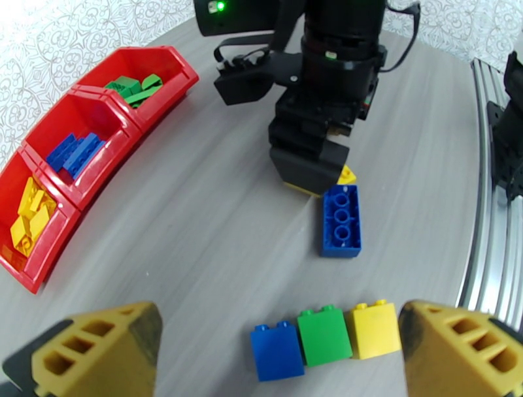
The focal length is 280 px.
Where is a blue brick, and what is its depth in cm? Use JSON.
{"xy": [342, 229], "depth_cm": 22.4}
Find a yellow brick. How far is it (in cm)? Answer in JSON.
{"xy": [372, 328], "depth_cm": 16.6}
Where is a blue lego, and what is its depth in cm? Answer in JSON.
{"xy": [278, 358], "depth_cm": 15.9}
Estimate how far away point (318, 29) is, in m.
0.153
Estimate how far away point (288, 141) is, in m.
0.205
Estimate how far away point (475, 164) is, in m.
0.278
